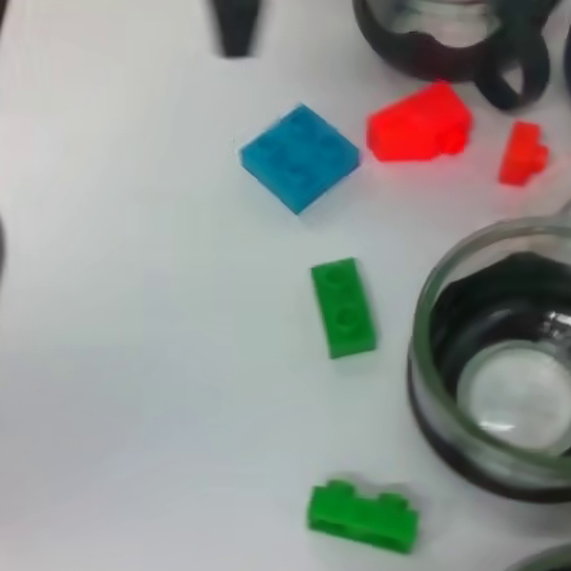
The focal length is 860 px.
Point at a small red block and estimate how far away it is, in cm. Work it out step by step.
Location: (525, 158)
Edge pixels: (517, 185), (536, 125)
Size in the image = √((536 - 517)² + (185 - 125)²) = 63 px
Actual size ≈ 2.1 cm
Depth = focal length · actual size / size in the image = 860 · 2.1 / 63 = 28.7 cm
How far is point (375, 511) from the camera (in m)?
0.257
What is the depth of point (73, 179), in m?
0.337
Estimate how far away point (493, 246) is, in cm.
25.7
